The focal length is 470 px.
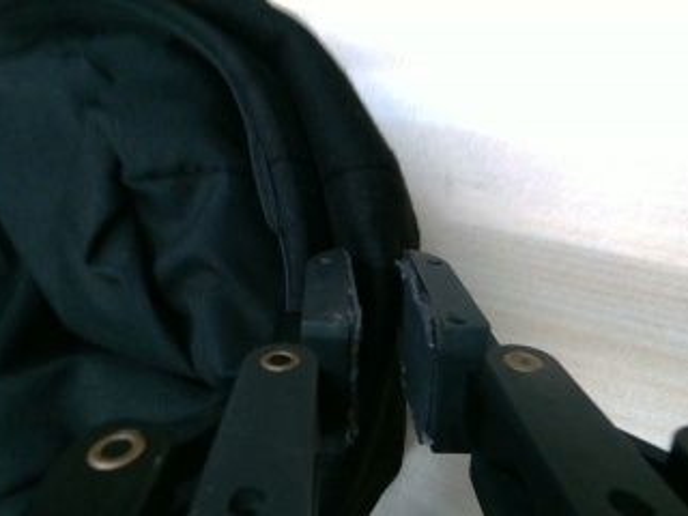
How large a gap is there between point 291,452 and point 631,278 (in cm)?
12.7

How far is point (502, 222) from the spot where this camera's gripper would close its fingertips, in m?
0.06

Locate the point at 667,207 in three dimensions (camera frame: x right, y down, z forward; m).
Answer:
(0.095, -0.015, 0.139)

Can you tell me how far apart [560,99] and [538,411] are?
0.405 ft

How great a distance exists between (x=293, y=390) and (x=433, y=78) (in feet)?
0.44

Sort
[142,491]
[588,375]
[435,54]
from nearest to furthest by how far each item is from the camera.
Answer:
1. [142,491]
2. [588,375]
3. [435,54]

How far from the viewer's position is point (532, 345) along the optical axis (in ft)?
0.48

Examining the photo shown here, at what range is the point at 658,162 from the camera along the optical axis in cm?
14.1

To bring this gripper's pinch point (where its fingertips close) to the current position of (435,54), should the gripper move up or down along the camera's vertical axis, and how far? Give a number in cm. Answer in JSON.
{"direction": "up", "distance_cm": 7.8}

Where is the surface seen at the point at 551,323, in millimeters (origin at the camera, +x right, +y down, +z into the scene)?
(64, 20, 145)

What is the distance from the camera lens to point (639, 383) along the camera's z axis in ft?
0.45

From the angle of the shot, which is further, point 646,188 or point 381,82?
point 381,82

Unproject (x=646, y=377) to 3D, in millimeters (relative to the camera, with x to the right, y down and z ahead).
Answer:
(87, 34, 136)

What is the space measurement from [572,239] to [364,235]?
0.08 metres

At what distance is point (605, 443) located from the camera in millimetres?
56

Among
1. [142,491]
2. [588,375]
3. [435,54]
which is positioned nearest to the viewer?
[142,491]

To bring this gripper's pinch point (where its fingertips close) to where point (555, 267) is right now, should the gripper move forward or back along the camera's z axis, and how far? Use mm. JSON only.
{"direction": "forward", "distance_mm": 34}

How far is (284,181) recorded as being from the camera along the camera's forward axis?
0.342 feet

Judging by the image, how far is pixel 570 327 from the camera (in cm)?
14.3

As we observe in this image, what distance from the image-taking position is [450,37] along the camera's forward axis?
0.17 metres

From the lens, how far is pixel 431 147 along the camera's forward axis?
162 mm

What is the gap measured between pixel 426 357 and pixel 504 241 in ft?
0.28

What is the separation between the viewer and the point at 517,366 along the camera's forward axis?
7.2cm

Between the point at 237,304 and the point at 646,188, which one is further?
the point at 646,188

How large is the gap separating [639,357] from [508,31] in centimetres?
11.2

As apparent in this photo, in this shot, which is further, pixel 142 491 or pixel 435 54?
pixel 435 54

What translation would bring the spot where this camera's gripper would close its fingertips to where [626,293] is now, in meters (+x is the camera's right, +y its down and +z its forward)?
(0.078, 0.004, 0.027)
